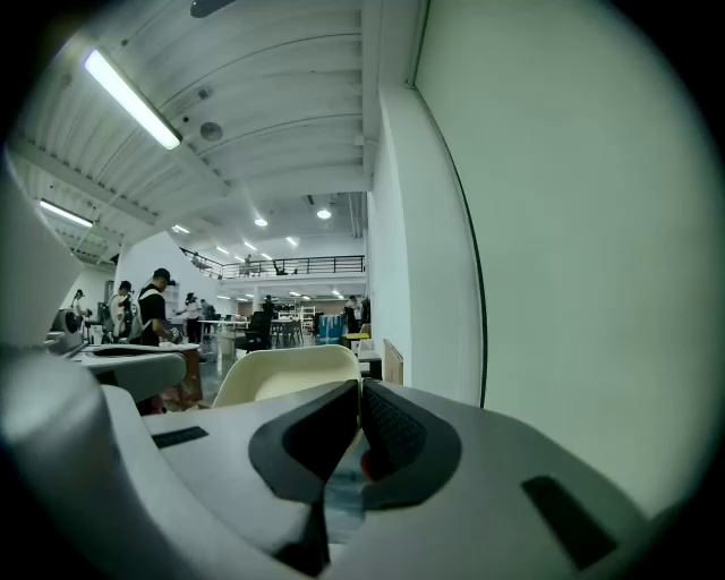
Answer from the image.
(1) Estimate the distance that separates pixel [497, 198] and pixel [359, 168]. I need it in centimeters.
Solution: 203.9 centimeters
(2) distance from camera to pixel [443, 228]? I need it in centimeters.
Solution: 52.7 centimeters
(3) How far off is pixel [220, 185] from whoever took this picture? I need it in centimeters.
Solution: 173.2 centimeters
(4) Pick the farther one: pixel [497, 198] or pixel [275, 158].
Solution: pixel [275, 158]
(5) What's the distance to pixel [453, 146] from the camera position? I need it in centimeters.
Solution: 50.9 centimeters
